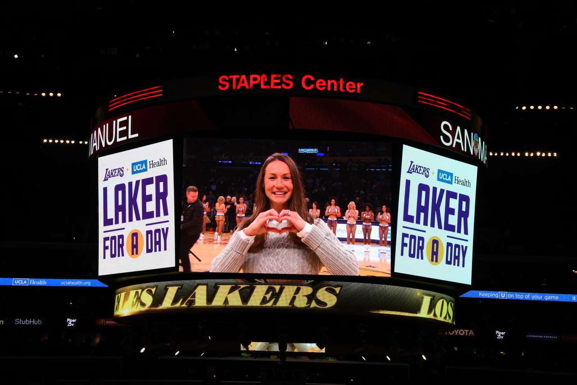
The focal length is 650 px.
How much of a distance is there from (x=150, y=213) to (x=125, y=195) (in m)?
0.93

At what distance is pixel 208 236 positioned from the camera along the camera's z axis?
48.3ft

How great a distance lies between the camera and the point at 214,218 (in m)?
14.6

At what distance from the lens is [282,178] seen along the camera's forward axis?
1477 centimetres

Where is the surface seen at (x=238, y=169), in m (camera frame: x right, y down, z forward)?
(-1.13, -0.51, 14.78)

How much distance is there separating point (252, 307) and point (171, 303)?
1934 mm

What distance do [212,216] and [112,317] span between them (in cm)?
1714

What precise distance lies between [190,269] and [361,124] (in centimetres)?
510

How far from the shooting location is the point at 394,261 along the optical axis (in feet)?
48.2

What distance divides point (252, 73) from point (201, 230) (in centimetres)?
376

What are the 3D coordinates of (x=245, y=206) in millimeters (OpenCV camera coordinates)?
(-985, 310, 14867)

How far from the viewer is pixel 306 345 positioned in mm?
18297

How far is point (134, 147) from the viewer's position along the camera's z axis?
15477 millimetres

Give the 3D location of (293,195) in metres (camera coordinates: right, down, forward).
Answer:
(0.11, 0.06, 14.75)

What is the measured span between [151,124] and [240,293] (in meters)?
4.44

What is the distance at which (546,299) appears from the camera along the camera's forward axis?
27.5 m

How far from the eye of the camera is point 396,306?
49.3 ft

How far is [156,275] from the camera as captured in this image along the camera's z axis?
15133 millimetres
